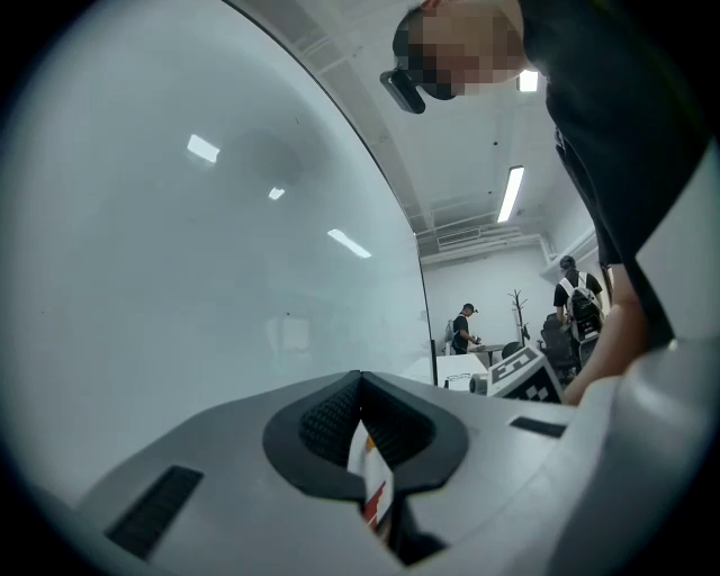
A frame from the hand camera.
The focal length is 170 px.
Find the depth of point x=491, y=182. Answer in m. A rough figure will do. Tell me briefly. The picture puts point x=491, y=182 at a depth of 2.3 meters.
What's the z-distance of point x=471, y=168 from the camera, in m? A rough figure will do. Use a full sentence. Relative to the camera, point x=471, y=168 sits at a depth of 2.1 meters.
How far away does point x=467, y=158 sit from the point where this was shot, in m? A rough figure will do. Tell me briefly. The camera sees point x=467, y=158 at a depth of 1.9 meters.
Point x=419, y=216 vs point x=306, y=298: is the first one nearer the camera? no
